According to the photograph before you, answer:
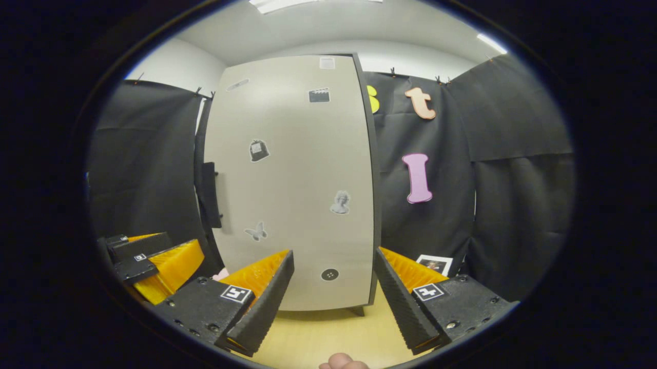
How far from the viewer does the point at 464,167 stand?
70.6 cm

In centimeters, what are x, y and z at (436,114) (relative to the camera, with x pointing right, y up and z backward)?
(64.4, 50.8, -75.0)

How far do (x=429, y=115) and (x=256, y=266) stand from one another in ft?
3.562

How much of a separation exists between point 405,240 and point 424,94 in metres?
1.047

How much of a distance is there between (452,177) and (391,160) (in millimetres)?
391

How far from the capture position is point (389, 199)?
0.874m

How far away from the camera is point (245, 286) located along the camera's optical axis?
78mm

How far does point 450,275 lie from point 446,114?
1205 millimetres

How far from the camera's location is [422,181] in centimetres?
80.1

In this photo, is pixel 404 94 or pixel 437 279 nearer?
pixel 437 279

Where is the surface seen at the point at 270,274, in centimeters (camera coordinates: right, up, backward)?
(-4.4, -7.3, -10.2)

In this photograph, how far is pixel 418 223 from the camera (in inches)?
32.82

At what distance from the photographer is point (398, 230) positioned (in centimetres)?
87.1

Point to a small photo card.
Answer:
(433, 265)

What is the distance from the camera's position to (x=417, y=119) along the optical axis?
79.3cm

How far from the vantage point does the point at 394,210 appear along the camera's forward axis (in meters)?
0.870

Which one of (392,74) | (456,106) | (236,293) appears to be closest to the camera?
(236,293)
